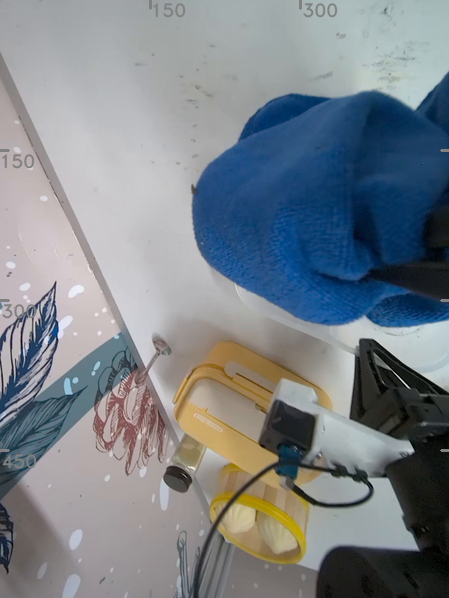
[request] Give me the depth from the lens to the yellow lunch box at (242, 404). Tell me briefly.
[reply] Approximately 382 millimeters.
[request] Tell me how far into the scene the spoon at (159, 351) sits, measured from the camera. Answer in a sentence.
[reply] That's 513 millimeters.
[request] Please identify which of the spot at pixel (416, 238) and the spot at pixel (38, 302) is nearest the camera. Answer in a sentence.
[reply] The spot at pixel (416, 238) is closer to the camera.
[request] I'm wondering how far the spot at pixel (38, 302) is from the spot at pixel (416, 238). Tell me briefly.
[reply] Approximately 501 millimeters.
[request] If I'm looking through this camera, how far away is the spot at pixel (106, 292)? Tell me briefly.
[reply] 523 millimeters or so.
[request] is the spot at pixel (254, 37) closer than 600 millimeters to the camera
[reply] yes
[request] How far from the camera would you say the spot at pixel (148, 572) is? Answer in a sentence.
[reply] That's 628 millimeters.
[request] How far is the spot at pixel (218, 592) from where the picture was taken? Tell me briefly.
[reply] Roughly 751 millimeters.
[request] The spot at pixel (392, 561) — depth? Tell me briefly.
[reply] Close to 159 millimeters.
